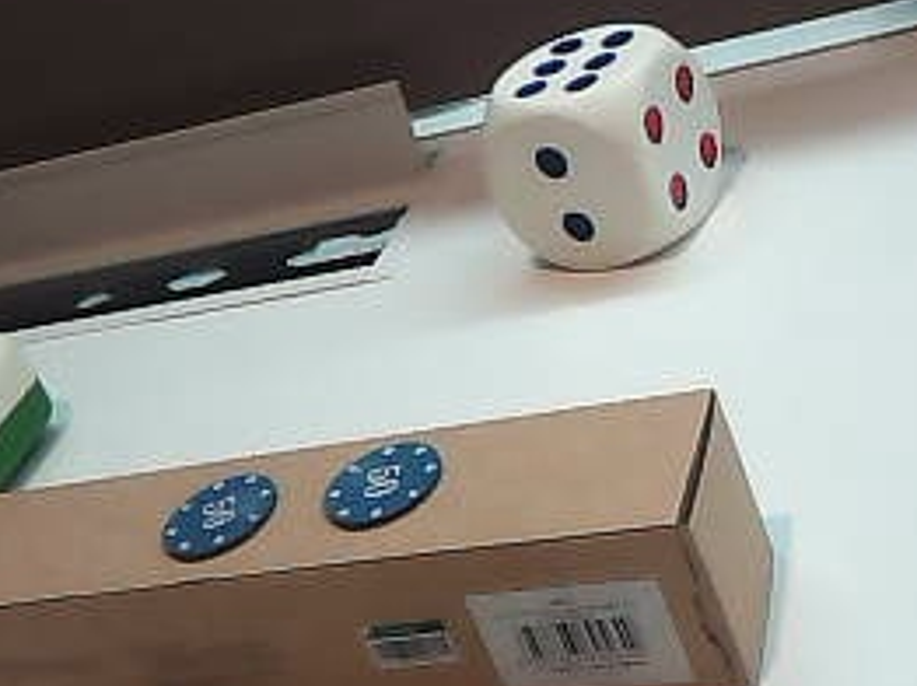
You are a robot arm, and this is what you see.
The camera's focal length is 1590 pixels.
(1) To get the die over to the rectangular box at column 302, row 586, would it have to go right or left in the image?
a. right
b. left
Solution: b. left
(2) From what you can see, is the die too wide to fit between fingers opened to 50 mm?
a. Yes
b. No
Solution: a. Yes
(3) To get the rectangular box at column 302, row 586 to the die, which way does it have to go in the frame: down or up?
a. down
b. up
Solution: b. up
